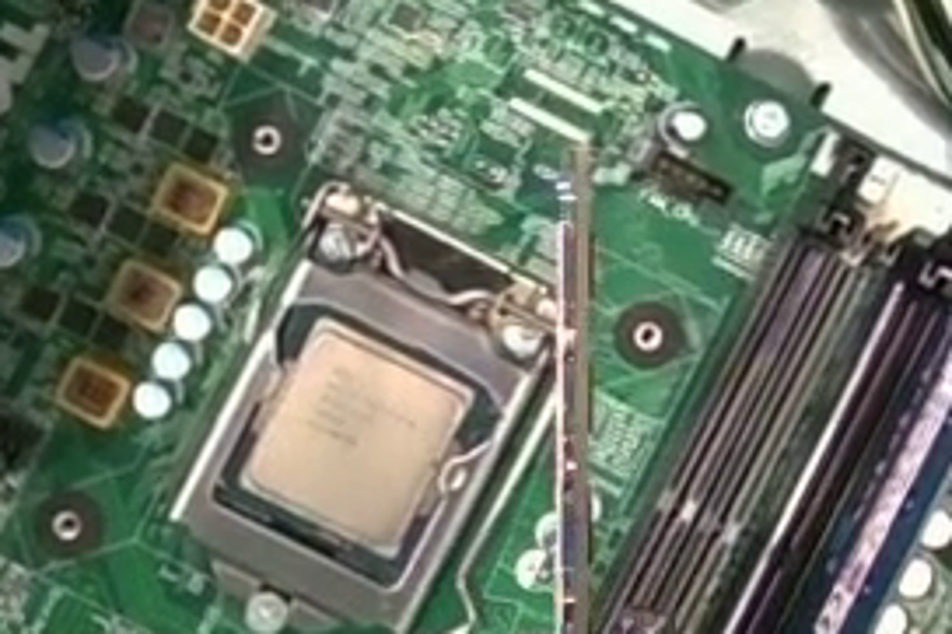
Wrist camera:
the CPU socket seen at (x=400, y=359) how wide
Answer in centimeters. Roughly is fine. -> About 4 centimeters.
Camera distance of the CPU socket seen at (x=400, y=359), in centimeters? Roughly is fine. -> About 24 centimeters.
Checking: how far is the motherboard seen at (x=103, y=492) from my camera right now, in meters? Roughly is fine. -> About 0.24 meters.
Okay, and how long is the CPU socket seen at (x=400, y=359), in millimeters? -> About 67 millimeters.
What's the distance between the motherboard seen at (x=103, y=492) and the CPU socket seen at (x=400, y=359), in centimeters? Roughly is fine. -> About 6 centimeters.
